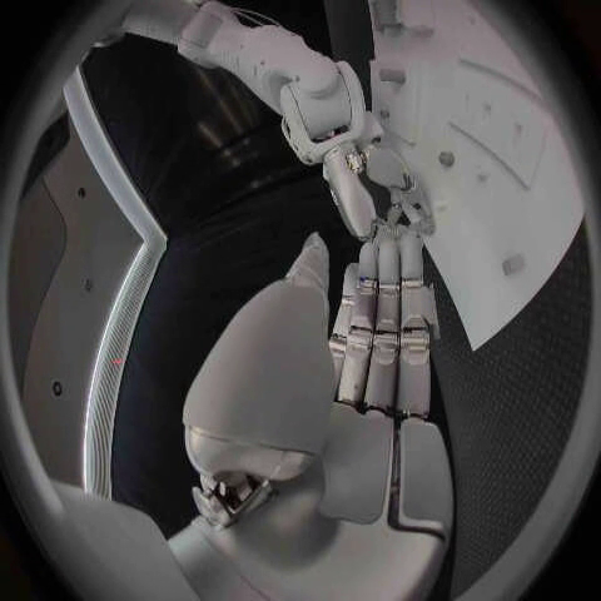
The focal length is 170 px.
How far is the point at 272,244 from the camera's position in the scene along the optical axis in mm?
1063

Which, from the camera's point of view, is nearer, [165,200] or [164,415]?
[164,415]

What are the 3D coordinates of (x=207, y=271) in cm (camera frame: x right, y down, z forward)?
(-71.4, -18.1, 114.6)

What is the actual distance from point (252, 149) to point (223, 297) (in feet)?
3.023

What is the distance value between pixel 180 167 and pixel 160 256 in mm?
792

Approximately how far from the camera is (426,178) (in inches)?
7.21

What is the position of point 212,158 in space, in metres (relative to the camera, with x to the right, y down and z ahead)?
(-0.727, -0.916, 1.067)

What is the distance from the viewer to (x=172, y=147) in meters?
0.900

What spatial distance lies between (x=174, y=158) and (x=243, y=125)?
62.9 cm

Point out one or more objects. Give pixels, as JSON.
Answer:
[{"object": "board", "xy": [501, 150]}]

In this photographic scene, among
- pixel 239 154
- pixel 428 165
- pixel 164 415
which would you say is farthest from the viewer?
pixel 239 154

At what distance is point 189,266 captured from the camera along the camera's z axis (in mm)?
1238

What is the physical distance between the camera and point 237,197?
4.403 ft

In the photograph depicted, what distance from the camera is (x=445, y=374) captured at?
21.2 centimetres

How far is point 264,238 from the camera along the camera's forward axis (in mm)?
1106

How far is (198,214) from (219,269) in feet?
2.350

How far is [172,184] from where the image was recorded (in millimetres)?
1118

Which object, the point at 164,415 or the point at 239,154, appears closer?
the point at 164,415
